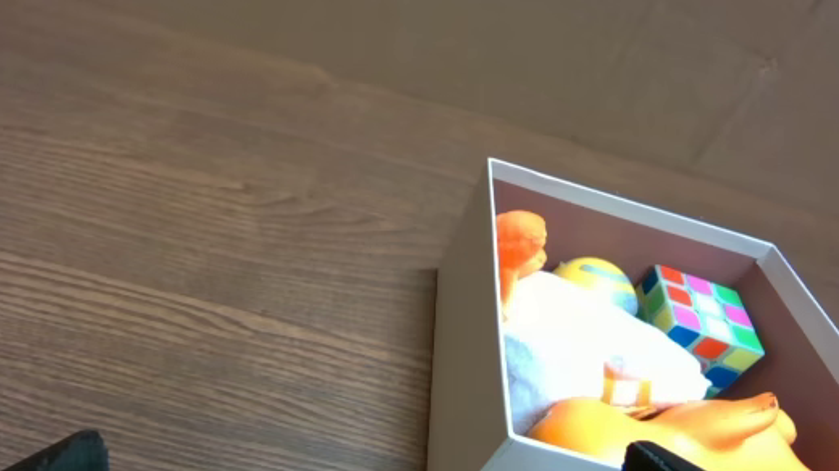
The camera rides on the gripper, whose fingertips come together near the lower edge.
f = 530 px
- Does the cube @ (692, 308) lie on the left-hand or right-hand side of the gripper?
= right
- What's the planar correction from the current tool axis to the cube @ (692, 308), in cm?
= 19.7 to the right; 8.6 down
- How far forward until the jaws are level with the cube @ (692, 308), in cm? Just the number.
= 20.3
